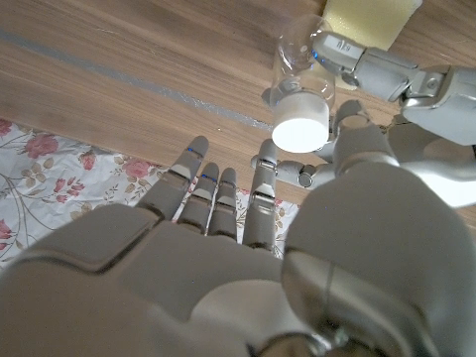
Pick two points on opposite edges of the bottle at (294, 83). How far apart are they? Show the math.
Actual span ≈ 4.5 cm
Edge pixels: (273, 83), (334, 83)
Span in the image = 334 − 273 = 61 px
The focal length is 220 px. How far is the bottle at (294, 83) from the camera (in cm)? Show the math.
Distance from the camera = focal length × actual span ÷ span in the image = 220 × 4.5 ÷ 61 = 16.2 cm
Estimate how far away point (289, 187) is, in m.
0.575
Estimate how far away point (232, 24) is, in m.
0.243
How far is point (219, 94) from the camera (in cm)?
33.3
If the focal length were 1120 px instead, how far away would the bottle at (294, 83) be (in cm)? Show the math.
Distance from the camera = focal length × actual span ÷ span in the image = 1120 × 4.5 ÷ 61 = 82.6 cm
